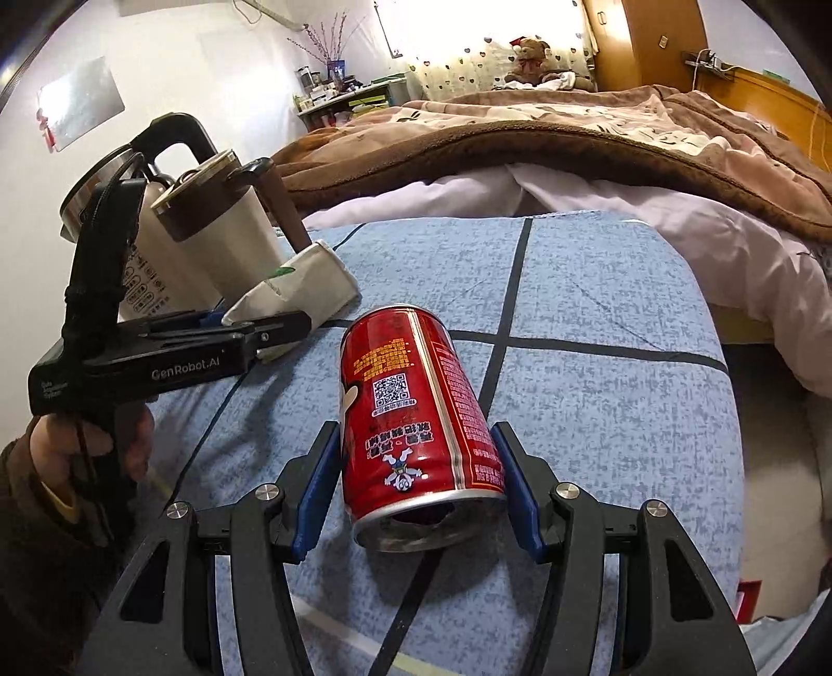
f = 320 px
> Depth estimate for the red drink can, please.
3.6 inches.
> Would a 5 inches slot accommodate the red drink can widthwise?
yes
